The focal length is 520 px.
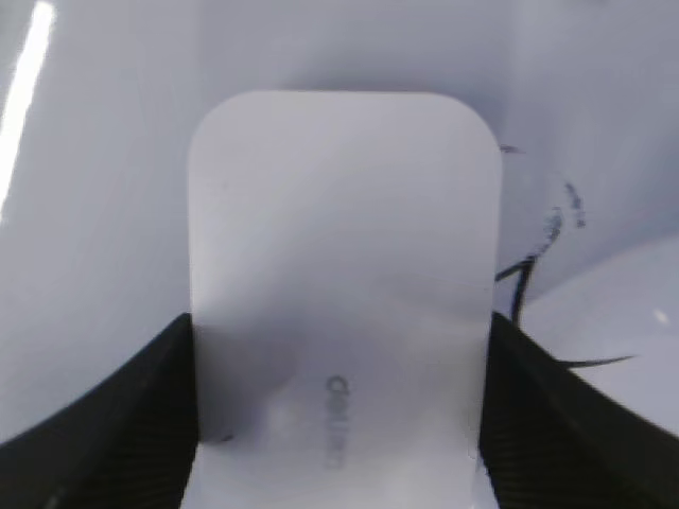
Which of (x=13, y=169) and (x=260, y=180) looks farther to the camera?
(x=13, y=169)

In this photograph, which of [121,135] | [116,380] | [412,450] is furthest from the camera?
[121,135]

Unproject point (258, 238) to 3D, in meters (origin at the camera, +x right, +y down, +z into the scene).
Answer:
(-0.016, 0.001, 0.102)

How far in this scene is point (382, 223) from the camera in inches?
3.99

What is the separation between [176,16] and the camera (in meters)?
0.124

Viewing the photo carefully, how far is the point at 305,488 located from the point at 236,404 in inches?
0.95

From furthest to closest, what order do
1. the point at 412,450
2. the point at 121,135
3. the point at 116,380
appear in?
the point at 121,135
the point at 412,450
the point at 116,380

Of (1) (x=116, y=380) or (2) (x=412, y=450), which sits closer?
(1) (x=116, y=380)

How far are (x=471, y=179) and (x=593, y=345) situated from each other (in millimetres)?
76

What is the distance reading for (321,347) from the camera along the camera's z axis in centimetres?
10.6

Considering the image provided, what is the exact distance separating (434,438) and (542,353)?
1.20 inches

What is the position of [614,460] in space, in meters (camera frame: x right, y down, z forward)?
(0.034, 0.028, 0.066)

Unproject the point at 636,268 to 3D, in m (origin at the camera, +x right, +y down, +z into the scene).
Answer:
(0.078, 0.009, 0.138)

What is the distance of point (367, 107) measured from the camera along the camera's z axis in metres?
0.098

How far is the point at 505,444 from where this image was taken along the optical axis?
0.321 feet

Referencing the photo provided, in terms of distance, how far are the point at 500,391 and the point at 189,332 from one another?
0.062 m

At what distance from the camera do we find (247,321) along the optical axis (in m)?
0.105

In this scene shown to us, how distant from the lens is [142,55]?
0.127 m

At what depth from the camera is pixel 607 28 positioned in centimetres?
12.0

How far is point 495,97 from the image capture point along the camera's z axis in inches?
4.95

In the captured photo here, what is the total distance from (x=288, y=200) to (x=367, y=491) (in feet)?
0.213

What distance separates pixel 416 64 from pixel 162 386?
0.294ft

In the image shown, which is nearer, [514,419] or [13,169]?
[514,419]
